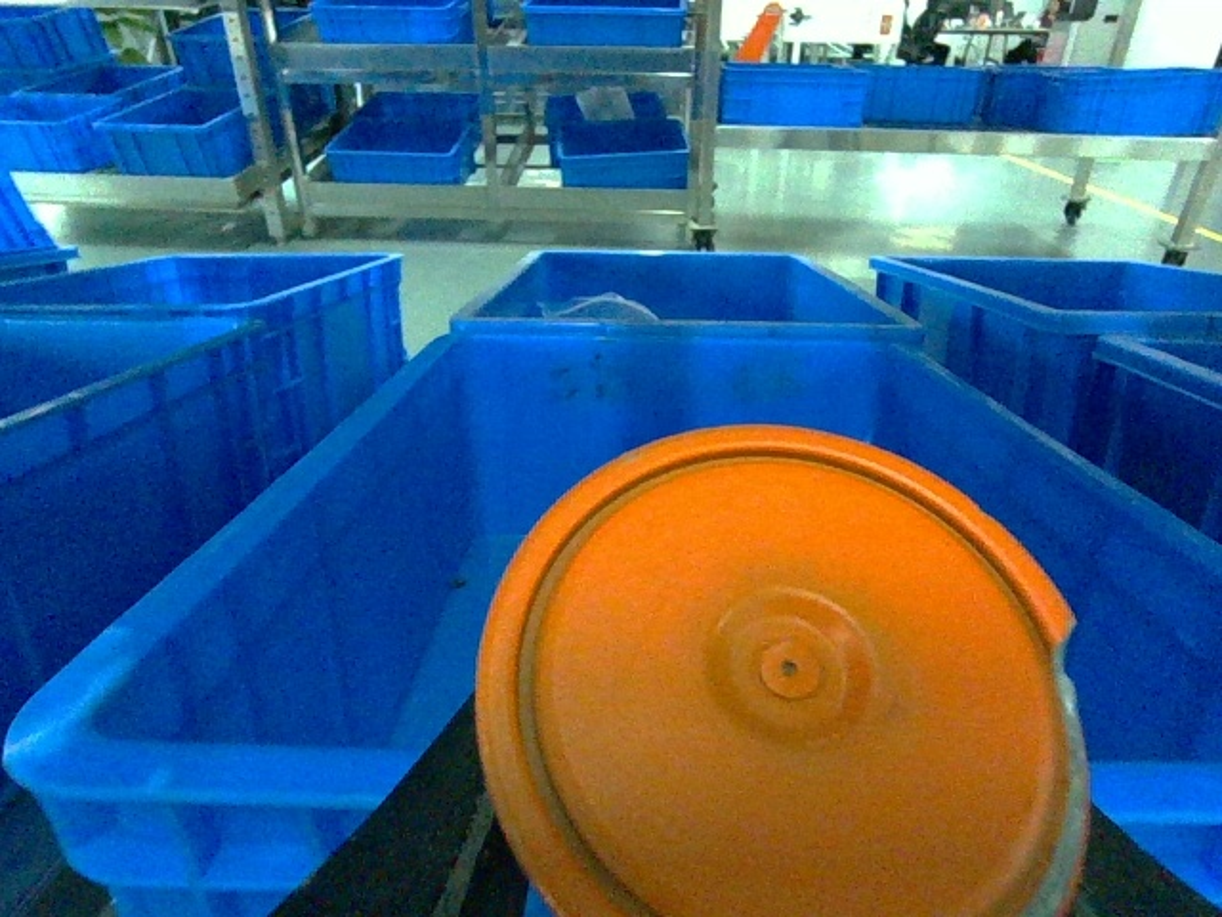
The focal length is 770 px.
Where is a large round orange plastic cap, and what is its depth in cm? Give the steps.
Location: (770, 692)
Endpoints: (480, 671), (1058, 671)
Apparent size = 1058 − 480 = 578 px
Real size ≈ 4.9 cm
Depth = focal length × real size / apparent size = 770 × 4.9 / 578 = 6.5 cm
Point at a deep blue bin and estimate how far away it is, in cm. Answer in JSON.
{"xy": [1016, 325], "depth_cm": 62.2}
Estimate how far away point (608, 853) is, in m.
0.06
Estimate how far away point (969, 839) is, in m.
0.06
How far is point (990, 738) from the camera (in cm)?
6.3
